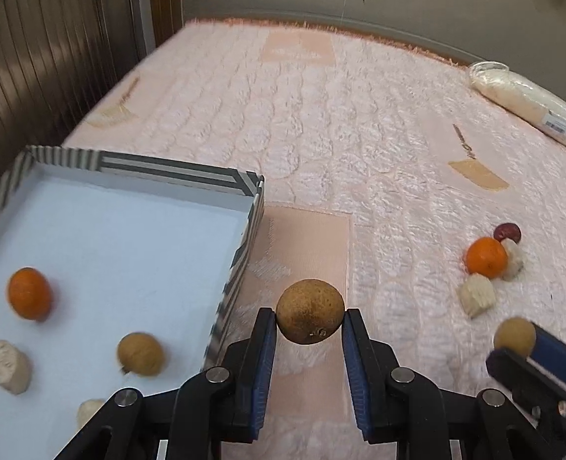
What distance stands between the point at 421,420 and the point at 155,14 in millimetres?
741

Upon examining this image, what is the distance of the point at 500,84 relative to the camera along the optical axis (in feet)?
1.090

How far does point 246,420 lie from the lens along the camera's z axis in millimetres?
66

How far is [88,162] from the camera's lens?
19.7 centimetres

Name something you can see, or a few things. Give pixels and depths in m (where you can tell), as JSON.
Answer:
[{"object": "brown fruit", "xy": [141, 353], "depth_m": 0.128}, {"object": "tangerine", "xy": [29, 294]}, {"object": "striped box", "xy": [232, 178], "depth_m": 0.185}]

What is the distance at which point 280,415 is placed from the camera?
0.444ft

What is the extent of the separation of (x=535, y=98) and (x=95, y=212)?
564mm

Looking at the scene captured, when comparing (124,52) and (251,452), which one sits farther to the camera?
(124,52)

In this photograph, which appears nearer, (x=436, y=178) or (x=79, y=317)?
(x=79, y=317)

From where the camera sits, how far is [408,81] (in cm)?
36.3

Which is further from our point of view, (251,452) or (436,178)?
(436,178)

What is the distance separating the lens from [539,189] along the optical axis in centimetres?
26.1

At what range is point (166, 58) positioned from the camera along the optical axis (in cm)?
36.5

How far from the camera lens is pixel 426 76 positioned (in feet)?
1.259

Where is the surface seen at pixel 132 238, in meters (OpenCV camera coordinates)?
(-0.102, 0.005, 0.189)

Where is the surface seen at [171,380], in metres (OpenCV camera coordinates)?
(-0.061, 0.079, 0.140)

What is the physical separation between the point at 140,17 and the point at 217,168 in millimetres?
572
